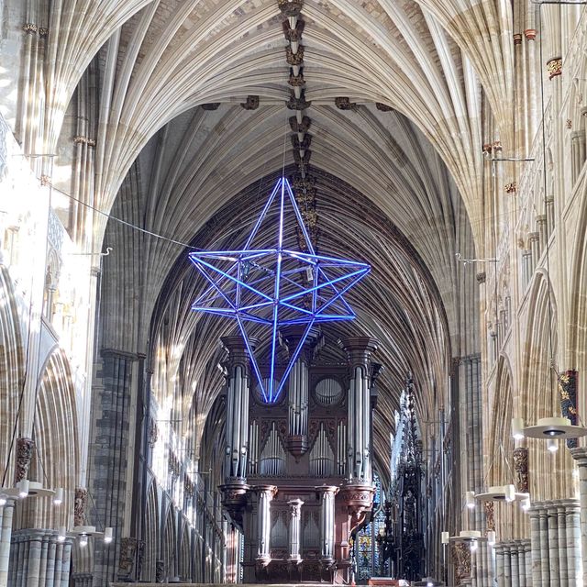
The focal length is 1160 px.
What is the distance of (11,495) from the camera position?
753 inches

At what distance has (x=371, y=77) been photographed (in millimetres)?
29609

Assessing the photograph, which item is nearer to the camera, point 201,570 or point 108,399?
point 108,399

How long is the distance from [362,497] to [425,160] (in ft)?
35.2

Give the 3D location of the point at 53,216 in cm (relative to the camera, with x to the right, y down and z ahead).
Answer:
(-507, -162, 2455)

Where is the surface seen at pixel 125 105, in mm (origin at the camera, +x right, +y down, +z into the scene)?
(-4098, -4567, 28250)

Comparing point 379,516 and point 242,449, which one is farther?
point 379,516

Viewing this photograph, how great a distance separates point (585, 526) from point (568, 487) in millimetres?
3614

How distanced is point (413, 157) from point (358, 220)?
5.41m

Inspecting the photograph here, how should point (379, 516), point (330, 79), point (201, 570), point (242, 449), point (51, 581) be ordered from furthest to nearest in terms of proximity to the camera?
point (379, 516) > point (201, 570) > point (242, 449) > point (330, 79) > point (51, 581)

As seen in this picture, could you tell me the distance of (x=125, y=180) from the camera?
112 ft

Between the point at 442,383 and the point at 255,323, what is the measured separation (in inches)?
521

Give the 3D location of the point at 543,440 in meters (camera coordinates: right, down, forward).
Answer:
(4.37, 2.58, 20.30)

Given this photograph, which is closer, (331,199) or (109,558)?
(109,558)

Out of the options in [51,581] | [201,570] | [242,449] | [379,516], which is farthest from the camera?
[379,516]

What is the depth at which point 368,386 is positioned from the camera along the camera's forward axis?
3925 centimetres

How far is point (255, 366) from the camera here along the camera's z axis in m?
34.0

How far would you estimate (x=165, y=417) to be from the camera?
138ft

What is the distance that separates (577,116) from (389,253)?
25.2 meters

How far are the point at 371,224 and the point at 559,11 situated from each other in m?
20.4

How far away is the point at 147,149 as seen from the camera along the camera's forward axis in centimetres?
3438

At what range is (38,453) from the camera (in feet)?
81.9

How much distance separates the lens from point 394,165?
35156 millimetres
